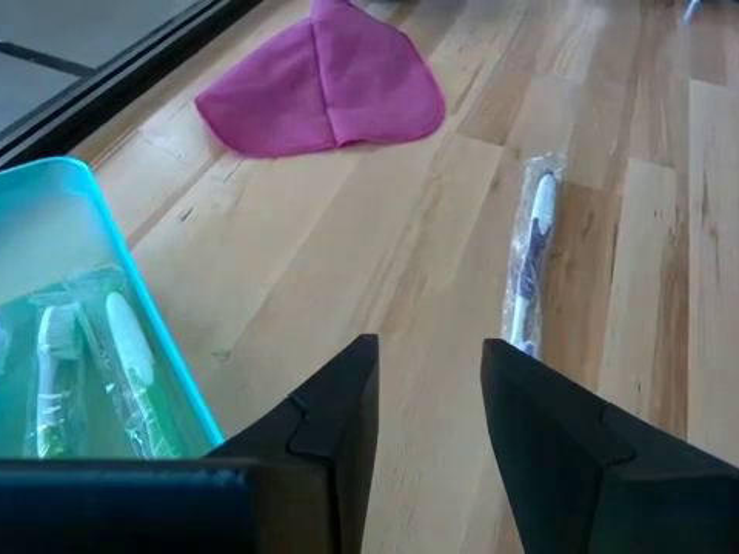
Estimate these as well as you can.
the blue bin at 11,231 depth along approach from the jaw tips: 14.6cm.
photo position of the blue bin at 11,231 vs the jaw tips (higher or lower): Higher.
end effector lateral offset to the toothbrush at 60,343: Left by 16.6cm.
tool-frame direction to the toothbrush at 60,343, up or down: Down.
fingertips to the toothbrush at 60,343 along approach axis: 11.4cm.
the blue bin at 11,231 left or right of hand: Left.
